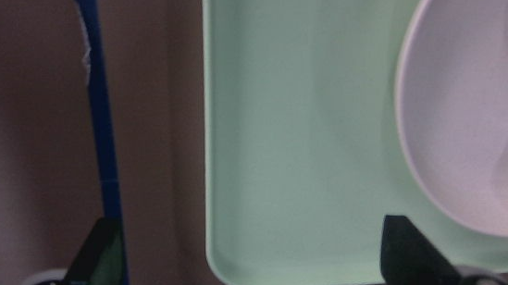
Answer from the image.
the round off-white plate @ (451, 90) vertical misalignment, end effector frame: up: 0.039 m
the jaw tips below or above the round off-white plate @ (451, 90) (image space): below
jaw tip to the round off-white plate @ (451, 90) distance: 0.157 m
